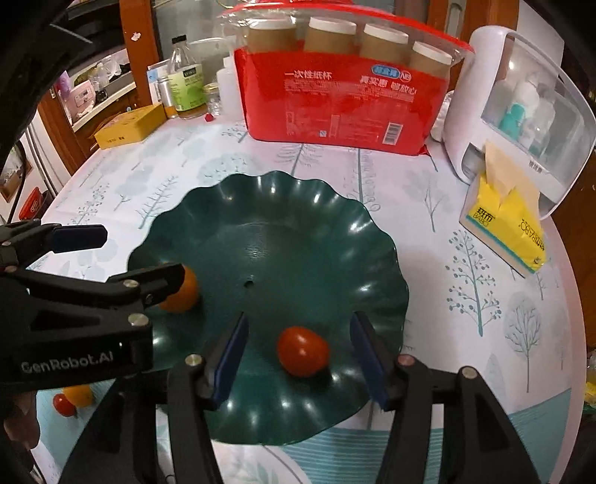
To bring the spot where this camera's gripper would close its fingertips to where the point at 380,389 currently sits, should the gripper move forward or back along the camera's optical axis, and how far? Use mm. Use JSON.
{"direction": "back", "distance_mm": 65}

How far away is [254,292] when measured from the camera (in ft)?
0.592

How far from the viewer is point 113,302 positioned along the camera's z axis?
62 mm

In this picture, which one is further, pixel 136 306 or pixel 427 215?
pixel 427 215

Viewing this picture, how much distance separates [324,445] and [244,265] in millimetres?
161

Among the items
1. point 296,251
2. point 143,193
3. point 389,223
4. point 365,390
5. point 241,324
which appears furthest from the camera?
point 143,193

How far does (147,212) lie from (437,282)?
1.116 feet

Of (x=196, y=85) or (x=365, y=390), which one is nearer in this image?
(x=365, y=390)

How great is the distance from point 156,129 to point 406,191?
1.646ft

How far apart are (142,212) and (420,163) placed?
405 millimetres

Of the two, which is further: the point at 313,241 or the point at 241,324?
the point at 313,241

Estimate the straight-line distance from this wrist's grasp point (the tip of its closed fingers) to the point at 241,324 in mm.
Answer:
39

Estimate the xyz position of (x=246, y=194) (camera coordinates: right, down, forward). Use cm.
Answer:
(-5.3, -6.4, 22.3)

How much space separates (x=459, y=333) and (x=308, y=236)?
17.3 cm

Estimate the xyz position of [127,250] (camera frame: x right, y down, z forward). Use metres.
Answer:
(-0.197, -0.007, 0.207)

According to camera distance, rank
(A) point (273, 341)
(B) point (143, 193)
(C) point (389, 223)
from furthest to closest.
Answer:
(B) point (143, 193), (C) point (389, 223), (A) point (273, 341)

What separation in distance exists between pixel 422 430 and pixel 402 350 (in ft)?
0.450

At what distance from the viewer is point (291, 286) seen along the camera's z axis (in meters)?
0.184

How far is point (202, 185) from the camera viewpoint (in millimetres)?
258

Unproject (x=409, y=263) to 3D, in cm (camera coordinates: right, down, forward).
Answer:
(10.8, 0.7, 20.5)

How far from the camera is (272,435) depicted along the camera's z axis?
4.34 inches

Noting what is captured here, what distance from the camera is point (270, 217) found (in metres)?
0.219

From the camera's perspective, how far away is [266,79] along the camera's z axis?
0.692ft

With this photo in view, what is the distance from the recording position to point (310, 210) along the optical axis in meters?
0.217

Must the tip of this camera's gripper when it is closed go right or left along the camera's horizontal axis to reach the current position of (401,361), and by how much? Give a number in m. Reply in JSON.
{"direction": "right", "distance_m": 0.035}

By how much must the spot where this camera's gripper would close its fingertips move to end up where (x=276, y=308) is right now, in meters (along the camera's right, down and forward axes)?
(-0.019, 0.005, 0.045)

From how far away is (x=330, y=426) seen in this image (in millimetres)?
113
